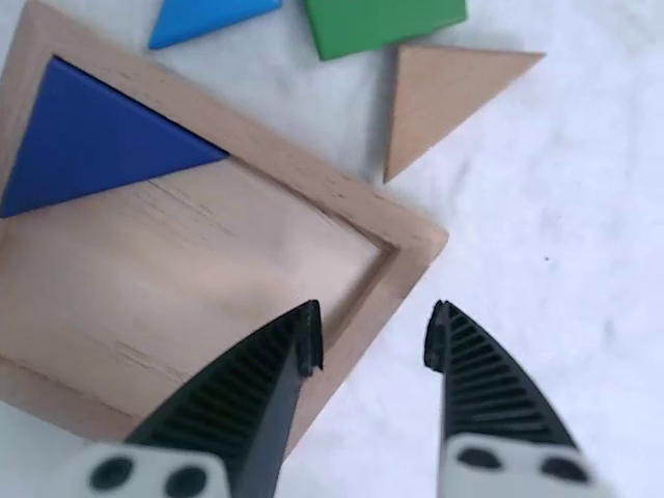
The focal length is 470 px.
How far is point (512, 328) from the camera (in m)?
0.149
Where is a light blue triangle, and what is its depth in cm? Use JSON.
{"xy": [208, 16], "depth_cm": 11.3}
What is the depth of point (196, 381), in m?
0.095
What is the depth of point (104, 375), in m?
0.163
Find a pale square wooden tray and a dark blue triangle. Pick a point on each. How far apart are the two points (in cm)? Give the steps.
Pale square wooden tray: pixel (175, 281), depth ≈ 14.9 cm
Dark blue triangle: pixel (93, 151), depth ≈ 13.1 cm
Offset in the image plane ≈ 4.1 cm
Depth offset = 14.9 − 13.1 = 1.8 cm
Distance = √(offset in the image plane² + depth offset²) = √(4.1² + 1.8²) = 4.5 cm
